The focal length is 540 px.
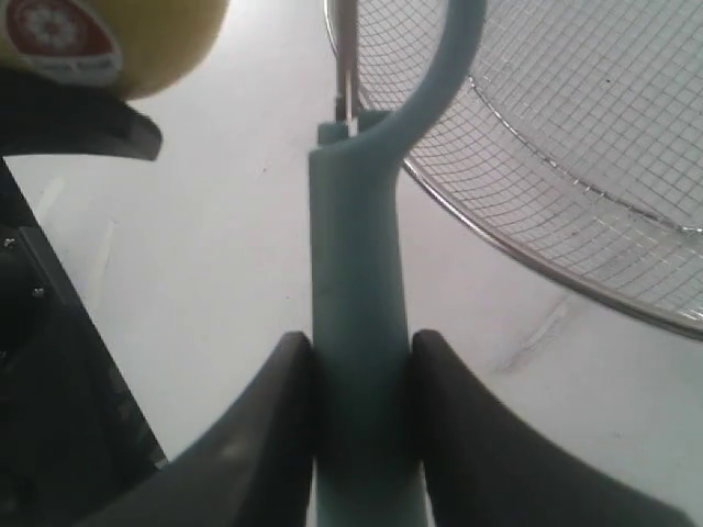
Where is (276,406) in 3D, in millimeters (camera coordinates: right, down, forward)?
(-12, 26, 86)

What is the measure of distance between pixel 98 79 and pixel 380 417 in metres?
0.077

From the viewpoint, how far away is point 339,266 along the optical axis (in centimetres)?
10.6

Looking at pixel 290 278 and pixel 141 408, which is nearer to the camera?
pixel 290 278

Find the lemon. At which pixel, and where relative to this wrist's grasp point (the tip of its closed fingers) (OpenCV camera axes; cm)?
(109, 44), offset (-3.9, -6.4, -3.5)

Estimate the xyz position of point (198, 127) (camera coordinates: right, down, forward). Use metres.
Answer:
(-0.110, -0.083, 0.397)

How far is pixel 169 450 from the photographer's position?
0.360 m

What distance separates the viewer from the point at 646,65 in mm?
245

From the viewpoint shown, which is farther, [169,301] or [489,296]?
[169,301]

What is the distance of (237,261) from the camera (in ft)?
1.157

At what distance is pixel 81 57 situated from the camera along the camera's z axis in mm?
86

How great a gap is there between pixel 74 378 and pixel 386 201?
41.7 centimetres

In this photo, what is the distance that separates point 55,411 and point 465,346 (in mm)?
363

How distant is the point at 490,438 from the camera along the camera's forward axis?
0.075m

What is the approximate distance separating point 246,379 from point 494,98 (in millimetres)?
217

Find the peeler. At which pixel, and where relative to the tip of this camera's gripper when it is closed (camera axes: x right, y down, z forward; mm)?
[356,298], offset (0, -23, -16)

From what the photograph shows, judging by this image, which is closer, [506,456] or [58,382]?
[506,456]

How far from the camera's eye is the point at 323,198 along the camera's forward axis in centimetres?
11.0

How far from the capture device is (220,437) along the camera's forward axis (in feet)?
0.254
